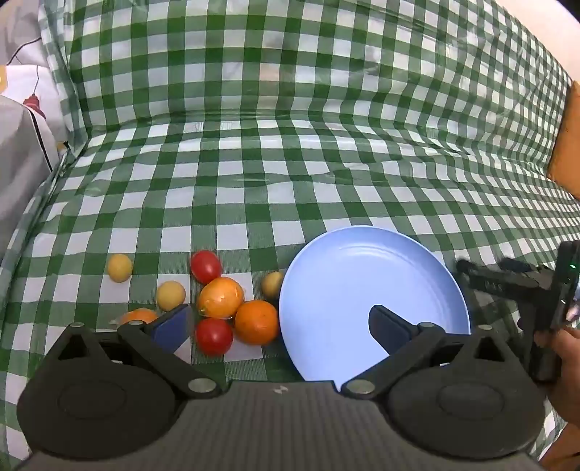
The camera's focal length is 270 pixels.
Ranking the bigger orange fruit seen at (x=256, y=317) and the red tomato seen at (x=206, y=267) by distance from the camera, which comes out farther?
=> It's the red tomato.
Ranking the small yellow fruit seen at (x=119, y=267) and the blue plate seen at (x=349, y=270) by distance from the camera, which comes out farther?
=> It's the blue plate.
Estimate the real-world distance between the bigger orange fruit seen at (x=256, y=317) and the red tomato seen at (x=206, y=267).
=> My estimate is 0.071 m.
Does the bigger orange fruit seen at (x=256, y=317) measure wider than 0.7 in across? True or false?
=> true
